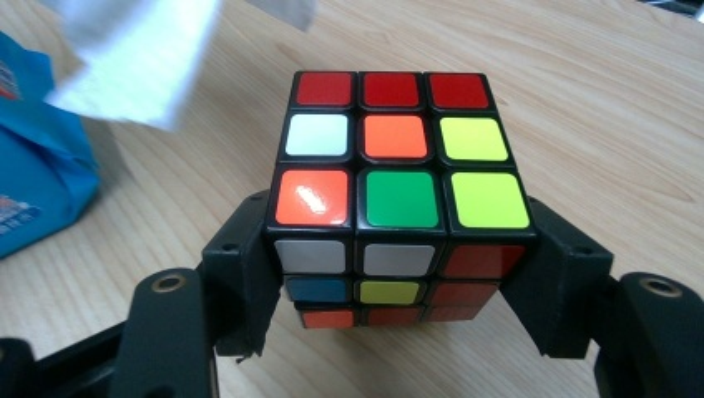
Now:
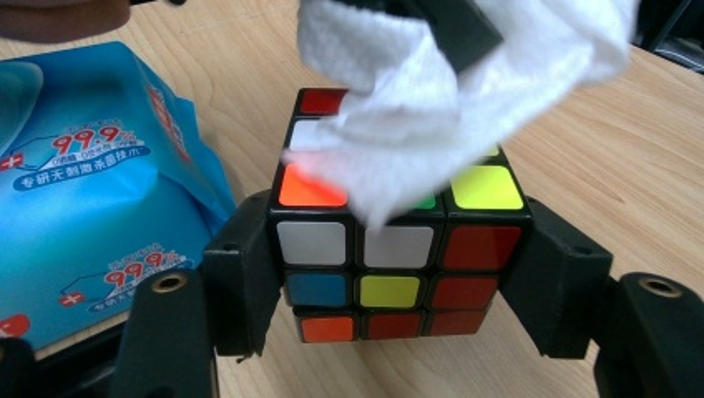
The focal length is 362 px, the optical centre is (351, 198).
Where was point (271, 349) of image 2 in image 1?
hidden
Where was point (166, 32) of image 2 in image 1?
out of view
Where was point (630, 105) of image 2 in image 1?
[519, 18]
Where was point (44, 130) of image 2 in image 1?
out of view
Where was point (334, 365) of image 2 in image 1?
hidden
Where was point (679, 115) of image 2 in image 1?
[564, 22]
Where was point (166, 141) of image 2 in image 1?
out of view
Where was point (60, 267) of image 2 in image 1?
out of view
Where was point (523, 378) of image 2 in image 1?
hidden
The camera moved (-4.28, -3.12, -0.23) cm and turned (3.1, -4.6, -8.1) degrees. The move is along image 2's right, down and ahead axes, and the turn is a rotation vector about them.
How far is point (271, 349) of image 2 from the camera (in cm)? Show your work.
In image 1: hidden, so can't triangulate
Depth by eye ≈ 14.9 cm
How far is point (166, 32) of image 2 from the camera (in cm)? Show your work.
In image 1: out of view, so can't triangulate
Depth by eye ≈ 32.4 cm
